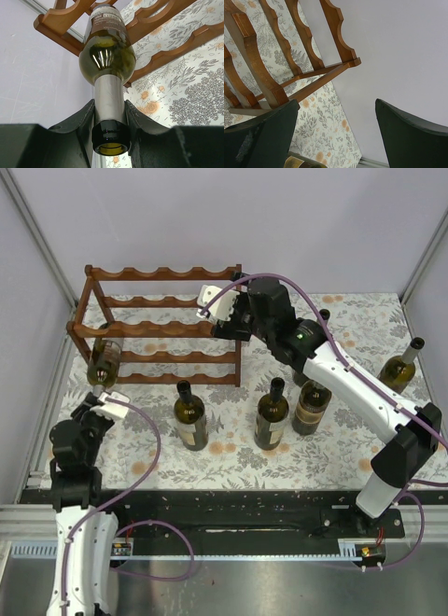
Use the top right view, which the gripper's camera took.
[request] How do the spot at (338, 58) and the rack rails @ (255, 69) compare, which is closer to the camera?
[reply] The rack rails @ (255, 69).
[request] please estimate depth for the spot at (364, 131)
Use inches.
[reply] About 27.0 inches.
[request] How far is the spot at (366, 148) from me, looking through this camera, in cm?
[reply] About 73.9 centimeters.
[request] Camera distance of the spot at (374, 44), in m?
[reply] About 0.459 meters.
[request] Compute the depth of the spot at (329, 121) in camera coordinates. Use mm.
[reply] About 615 millimeters.
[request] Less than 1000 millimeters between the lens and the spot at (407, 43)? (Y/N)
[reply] Y.
